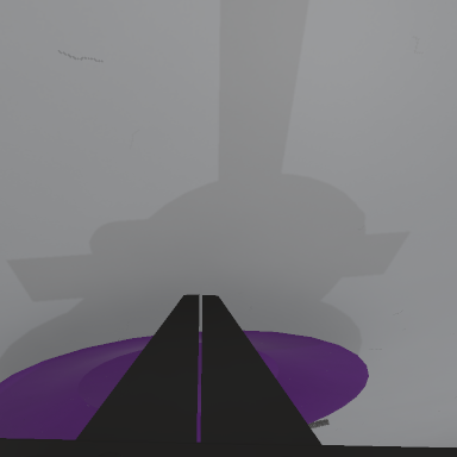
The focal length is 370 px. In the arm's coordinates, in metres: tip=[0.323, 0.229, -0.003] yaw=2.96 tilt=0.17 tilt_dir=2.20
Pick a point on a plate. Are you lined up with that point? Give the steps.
Plate: at (81, 390)
Going straight down, the gripper lands at: (197, 268)
Offset right in the image: about -0.063 m
Offset up in the image: about -0.097 m
Image right, in the arm's axes = (cos(yaw), sin(yaw)) = (cos(2.96), sin(2.96)) = (-0.984, 0.181)
Image up, in the arm's axes = (-sin(yaw), cos(yaw)) = (-0.181, -0.984)
Move = offset right * image right + offset up * image up = -0.063 * (-0.984, 0.181) + (-0.097) * (-0.181, -0.984) = (0.080, 0.084) m
New position = tip + move = (0.323, 0.229) + (0.080, 0.084) = (0.403, 0.313) m
Distance to move = sqrt(0.080^2 + 0.084^2) = 0.116 m
Lined up (within 0.02 m)? 0.116 >= 0.02, so no
